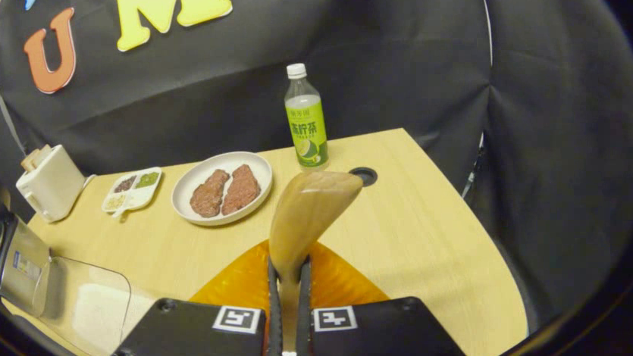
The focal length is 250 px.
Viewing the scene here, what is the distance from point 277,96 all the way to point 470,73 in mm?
598

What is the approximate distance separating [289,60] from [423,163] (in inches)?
15.97

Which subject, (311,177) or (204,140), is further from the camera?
(204,140)

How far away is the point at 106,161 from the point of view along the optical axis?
59.5 centimetres

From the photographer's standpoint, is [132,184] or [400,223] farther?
[132,184]

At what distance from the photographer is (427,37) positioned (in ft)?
1.662

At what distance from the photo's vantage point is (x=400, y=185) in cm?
38.8

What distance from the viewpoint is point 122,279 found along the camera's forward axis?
26.6cm

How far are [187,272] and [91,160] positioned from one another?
27.45 inches

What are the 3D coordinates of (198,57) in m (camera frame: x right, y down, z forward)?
(-0.288, -0.334, 0.478)

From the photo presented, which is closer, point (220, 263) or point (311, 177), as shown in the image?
point (311, 177)

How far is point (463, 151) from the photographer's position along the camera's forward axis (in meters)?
0.758

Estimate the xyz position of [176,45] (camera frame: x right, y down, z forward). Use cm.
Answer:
(-34.6, -36.9, 44.7)

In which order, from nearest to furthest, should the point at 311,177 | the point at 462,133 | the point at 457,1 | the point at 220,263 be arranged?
the point at 311,177 → the point at 220,263 → the point at 457,1 → the point at 462,133

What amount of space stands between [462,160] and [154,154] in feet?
3.426

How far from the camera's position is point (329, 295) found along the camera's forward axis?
92mm

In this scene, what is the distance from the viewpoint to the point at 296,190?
0.095 meters

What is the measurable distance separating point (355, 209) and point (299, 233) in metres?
0.268

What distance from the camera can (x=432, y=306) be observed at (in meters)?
0.217

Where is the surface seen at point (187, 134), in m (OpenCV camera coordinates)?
(-0.357, -0.130, 0.599)

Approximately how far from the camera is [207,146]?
632mm

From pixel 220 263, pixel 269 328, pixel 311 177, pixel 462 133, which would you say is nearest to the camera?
pixel 269 328
